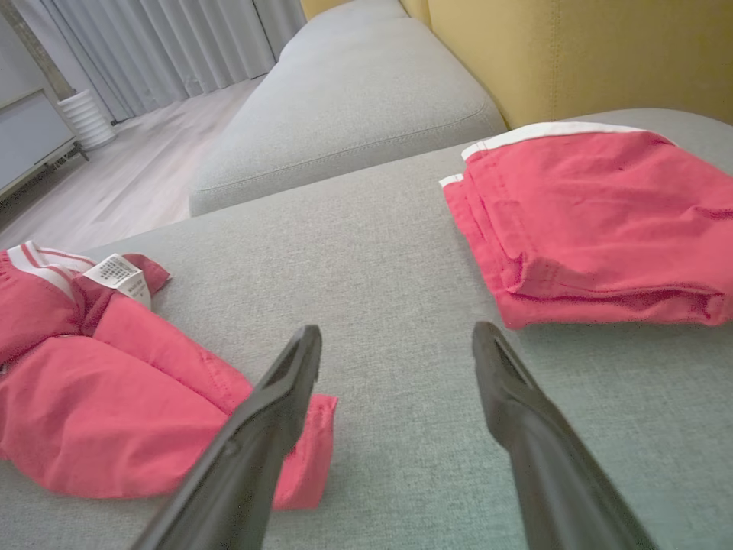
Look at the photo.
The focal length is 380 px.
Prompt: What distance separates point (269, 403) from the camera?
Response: About 8.0 centimeters

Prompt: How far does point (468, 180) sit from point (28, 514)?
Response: About 33.2 centimeters

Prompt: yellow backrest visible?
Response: Yep

